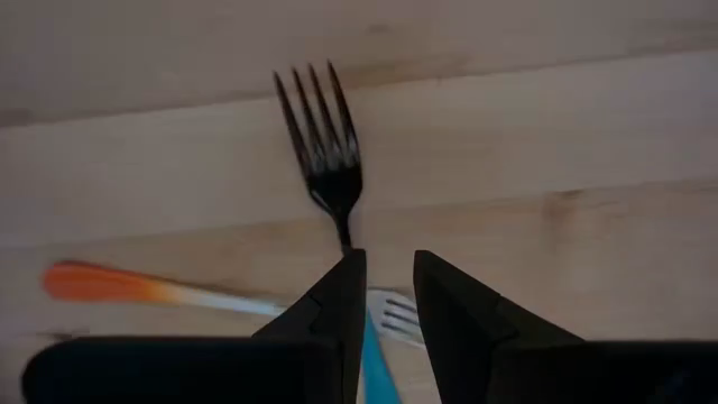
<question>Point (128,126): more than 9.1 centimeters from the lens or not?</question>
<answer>yes</answer>
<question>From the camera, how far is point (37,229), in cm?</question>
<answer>Depth: 14.6 centimeters.</answer>
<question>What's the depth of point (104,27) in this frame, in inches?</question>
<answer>It's about 4.8 inches away.</answer>
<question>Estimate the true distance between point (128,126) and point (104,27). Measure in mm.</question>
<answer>My estimate is 33 millimeters.</answer>
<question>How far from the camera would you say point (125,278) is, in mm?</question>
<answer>Somewhere near 154 millimeters.</answer>
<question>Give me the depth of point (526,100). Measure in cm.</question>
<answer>The depth is 13.4 centimeters.</answer>
